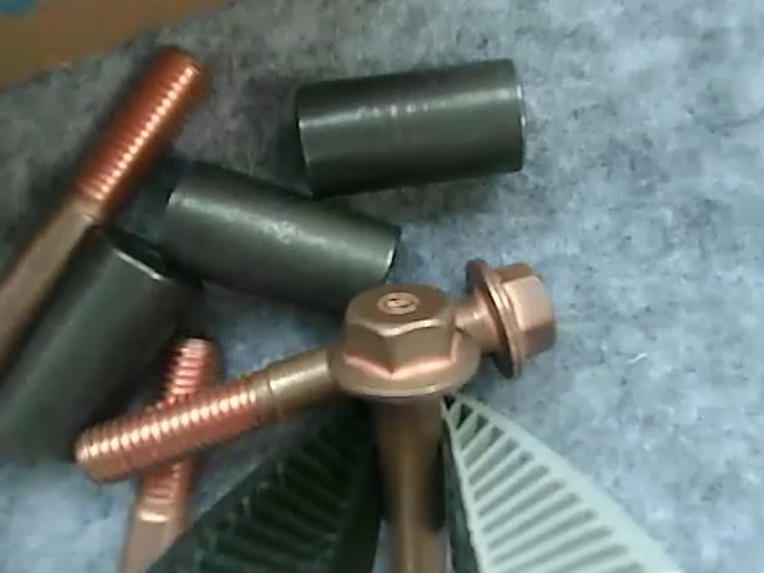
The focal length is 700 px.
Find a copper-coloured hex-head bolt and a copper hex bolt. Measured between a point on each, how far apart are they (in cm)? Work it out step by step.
Copper-coloured hex-head bolt: at (144, 440), depth: about 10.6 cm
Copper hex bolt: at (409, 347), depth: about 9.4 cm
Offset across the image: about 4.3 cm
Depth offset = 10.6 - 9.4 = 1.2 cm
Straight-line distance = sqrt(offset across the image^2 + depth offset^2) = sqrt(4.3^2 + 1.2^2) = 4.5 cm
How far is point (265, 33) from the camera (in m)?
0.116
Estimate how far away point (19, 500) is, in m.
0.119
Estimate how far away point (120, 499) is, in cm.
12.1
